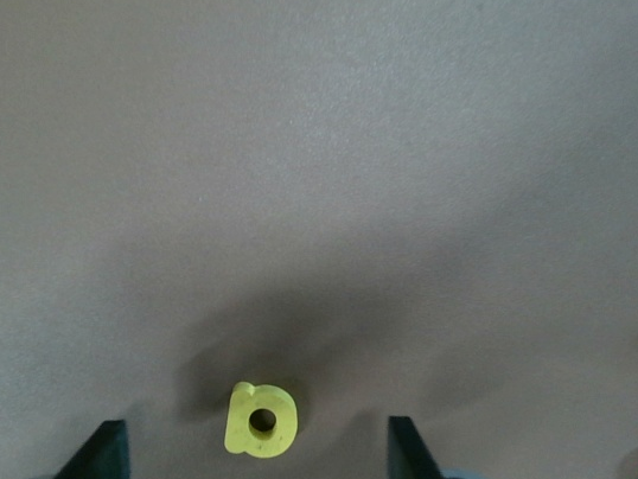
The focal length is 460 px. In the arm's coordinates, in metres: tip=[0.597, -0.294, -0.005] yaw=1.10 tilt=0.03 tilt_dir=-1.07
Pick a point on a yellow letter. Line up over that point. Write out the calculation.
Yellow letter: pixel (259, 419)
Spot straight below the gripper: (259, 429)
Offset right in the picture ~ 0.000 m
Offset up in the picture ~ 0.001 m
Picture right, in the arm's axes = (cos(yaw), sin(yaw)) = (cos(1.10), sin(1.10)) = (0.454, 0.891)
Picture up, in the arm's axes = (-sin(yaw), cos(yaw)) = (-0.891, 0.454)
Move = offset right * picture right + offset up * picture up = 0.000 * (0.454, 0.891) + 0.001 * (-0.891, 0.454) = (-0.001, 0.000) m
Target = tip + move = (0.597, -0.294) + (-0.001, 0.000) = (0.596, -0.294) m
Length of the move = sqrt((-0.001)**2 + 0.000**2) = 0.001 m
Lined up to begin with (within 0.02 m)? 0.001 < 0.02, so yes
